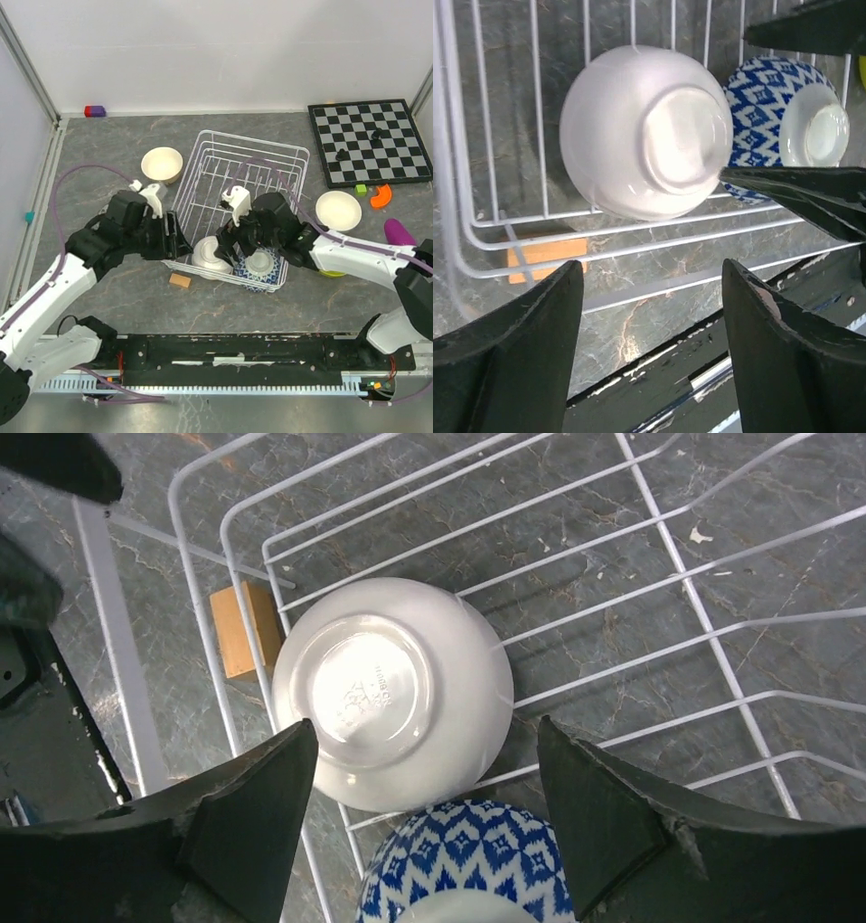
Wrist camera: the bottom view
1. Left or right of the claw is the blue-and-white bowl @ (x=470, y=867)?
a) left b) right
b)
2. For alignment with the white bowl @ (x=394, y=703), what lateral step should the arm take?
Left: 1.2 cm.
3. how far forward along the tool axis is the white bowl @ (x=394, y=703) relative to the finger tips
a) 1.5 cm b) 3.2 cm
a)
